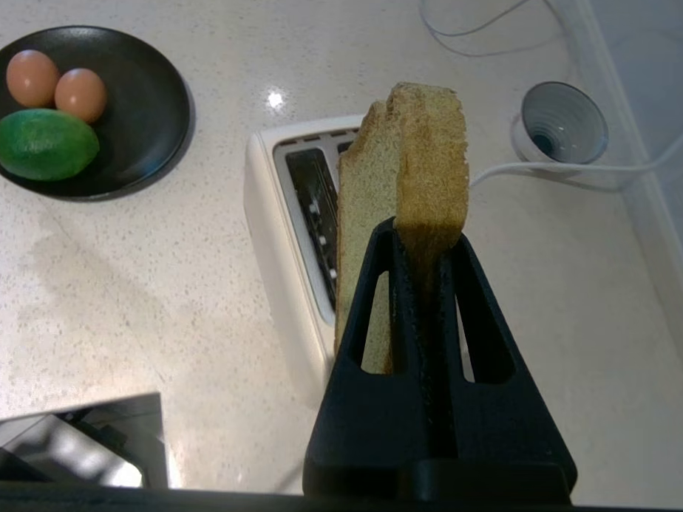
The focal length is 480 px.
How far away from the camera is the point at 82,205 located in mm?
496

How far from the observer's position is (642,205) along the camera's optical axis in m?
0.60

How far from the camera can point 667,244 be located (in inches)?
22.64

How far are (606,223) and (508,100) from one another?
21.3cm

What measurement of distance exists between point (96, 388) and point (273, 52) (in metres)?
0.42

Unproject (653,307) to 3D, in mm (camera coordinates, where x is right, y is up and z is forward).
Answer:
(404, -67, 584)

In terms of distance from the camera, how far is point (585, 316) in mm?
563

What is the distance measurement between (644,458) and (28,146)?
721 mm

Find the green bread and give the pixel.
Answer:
(428,154)

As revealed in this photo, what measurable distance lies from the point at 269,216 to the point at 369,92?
312 millimetres

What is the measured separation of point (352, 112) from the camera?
1.926 ft

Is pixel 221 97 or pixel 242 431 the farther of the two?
pixel 221 97

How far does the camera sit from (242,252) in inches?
20.07

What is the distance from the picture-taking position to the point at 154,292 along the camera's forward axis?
0.48 m

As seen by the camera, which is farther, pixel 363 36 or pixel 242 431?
pixel 363 36

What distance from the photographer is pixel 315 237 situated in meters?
0.36

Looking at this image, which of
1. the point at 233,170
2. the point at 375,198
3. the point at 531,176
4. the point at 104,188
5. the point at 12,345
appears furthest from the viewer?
the point at 531,176

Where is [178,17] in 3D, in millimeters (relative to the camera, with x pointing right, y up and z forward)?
(-196, 289, 582)
